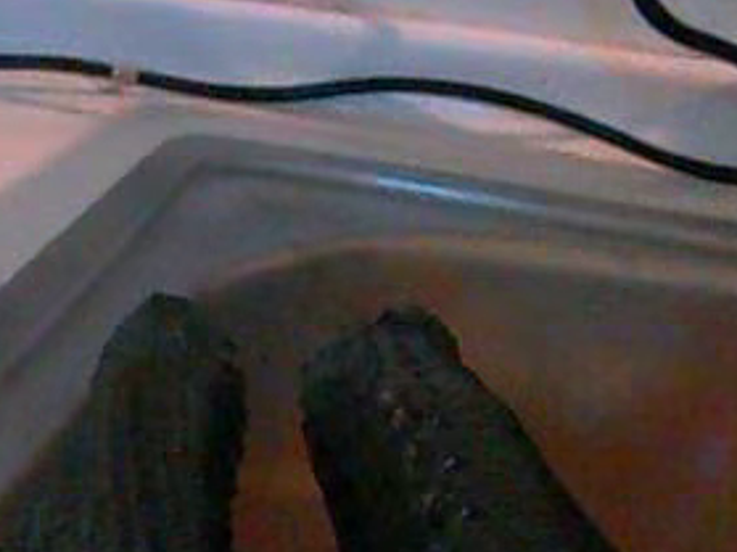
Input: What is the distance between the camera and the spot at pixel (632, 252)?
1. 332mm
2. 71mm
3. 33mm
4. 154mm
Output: 1.
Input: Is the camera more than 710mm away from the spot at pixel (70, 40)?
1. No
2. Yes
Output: 1.
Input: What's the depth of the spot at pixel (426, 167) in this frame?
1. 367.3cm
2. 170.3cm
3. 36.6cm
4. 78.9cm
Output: 3.
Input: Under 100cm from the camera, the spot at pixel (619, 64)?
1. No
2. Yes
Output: 2.
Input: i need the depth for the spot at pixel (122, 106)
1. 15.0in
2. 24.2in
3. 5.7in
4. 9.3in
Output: 1.
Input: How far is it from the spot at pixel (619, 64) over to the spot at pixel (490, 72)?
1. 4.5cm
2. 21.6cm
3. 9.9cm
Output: 1.
